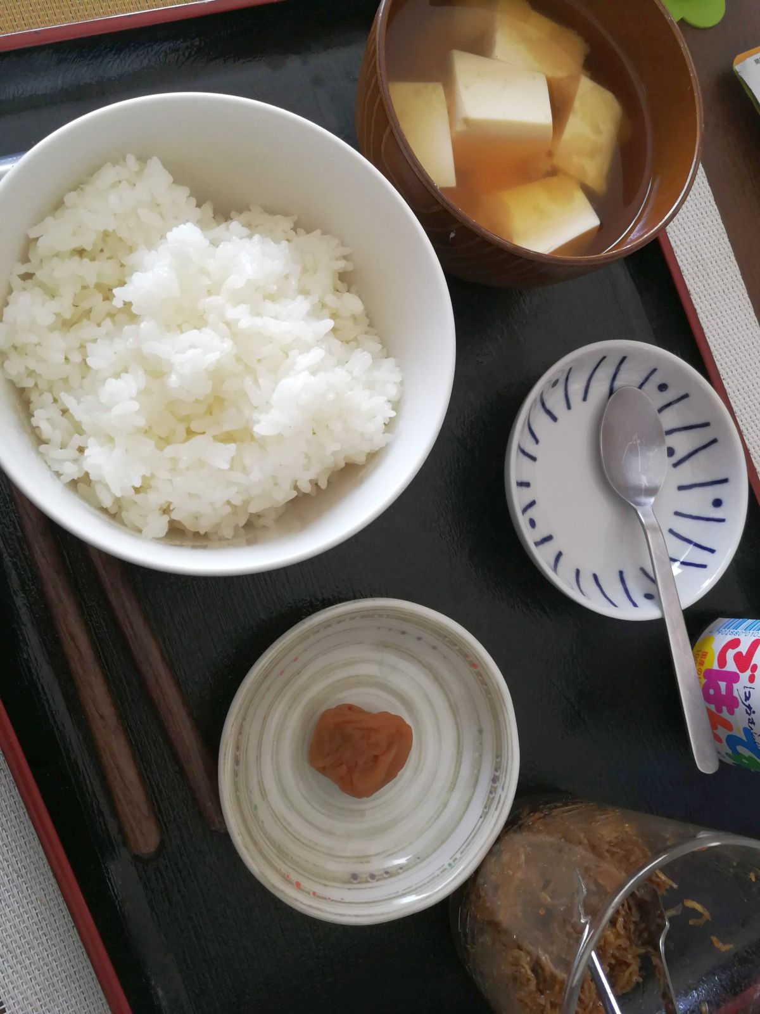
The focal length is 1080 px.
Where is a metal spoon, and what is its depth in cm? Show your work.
Position in the image: (641, 491)
Edge pixels: (619, 388), (707, 774)
Apparent size = √((707 - 619)² + (774 - 388)²) = 396 px
Actual size ≈ 13.3 cm
Depth = focal length × actual size / apparent size = 1080 × 13.3 / 396 = 36.3 cm
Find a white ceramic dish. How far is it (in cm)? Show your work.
Position in the image: (413, 805)
Edge pixels: (310, 915), (429, 611)
Apparent size = √((429 - 310)² + (915 - 611)²) = 326 px
Actual size ≈ 10.3 cm
Depth = focal length × actual size / apparent size = 1080 × 10.3 / 326 = 34.1 cm
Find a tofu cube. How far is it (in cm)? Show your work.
Position in the image: (590, 135)
Edge pixels: (582, 182), (595, 81)
Apparent size = √((595 - 582)² + (182 - 81)²) = 102 px
Actual size ≈ 3.3 cm
Depth = focal length × actual size / apparent size = 1080 × 3.3 / 102 = 34.9 cm
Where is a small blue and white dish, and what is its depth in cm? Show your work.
Position in the image: (588, 501)
Edge pixels: (592, 345), (655, 616)
Apparent size = √((655 - 592)² + (616 - 345)²) = 278 px
Actual size ≈ 9.4 cm
Depth = focal length × actual size / apparent size = 1080 × 9.4 / 278 = 36.5 cm
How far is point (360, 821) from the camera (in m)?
0.345
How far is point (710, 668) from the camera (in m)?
0.356
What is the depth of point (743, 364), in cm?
39.0
